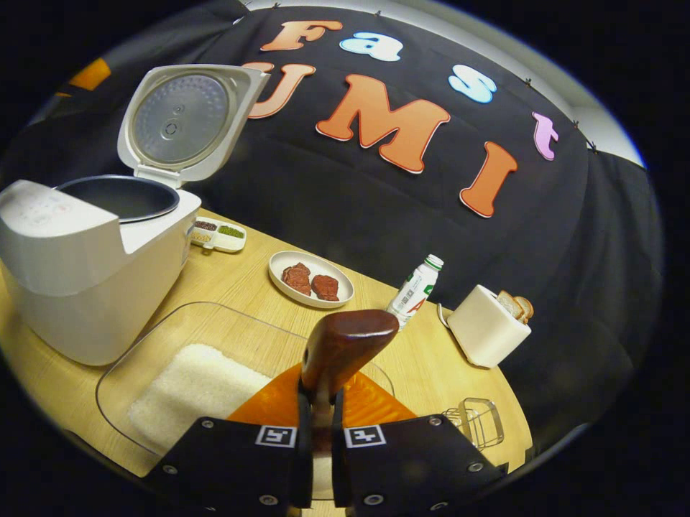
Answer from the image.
Please tell me the depth of the wooden table at (x=432, y=359) as seen from the camera. (Unit: cm) Roughly is fine.

41cm

What's the depth of the small divided dish at (x=218, y=235) in this frame (cm)? Roughly is fine.

50cm

how about the wooden spoon at (x=347, y=343), is it farther than 3.5cm from the camera
(Y/N)

Y

Give me the direct distance from the small divided dish at (x=218, y=235) to the wooden table at (x=432, y=359). (Unit: cm) Roughly is fine.

58cm

